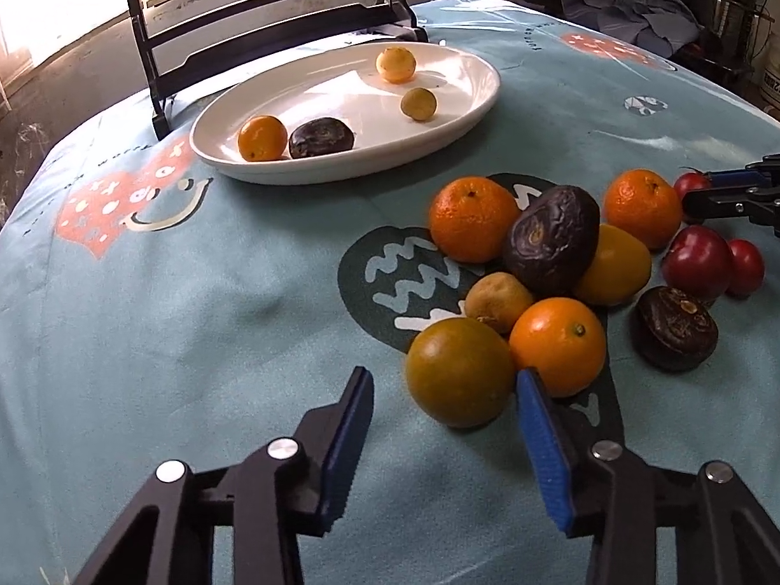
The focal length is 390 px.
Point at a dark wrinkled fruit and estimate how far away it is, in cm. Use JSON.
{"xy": [551, 243], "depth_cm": 14.5}
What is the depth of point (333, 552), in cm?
10.6
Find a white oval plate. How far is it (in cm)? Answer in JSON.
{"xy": [335, 82], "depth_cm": 35.1}
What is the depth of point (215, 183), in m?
0.25
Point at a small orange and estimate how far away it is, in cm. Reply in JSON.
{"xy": [558, 338], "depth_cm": 12.6}
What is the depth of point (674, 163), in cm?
25.6
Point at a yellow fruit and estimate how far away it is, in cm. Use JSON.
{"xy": [618, 272], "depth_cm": 15.6}
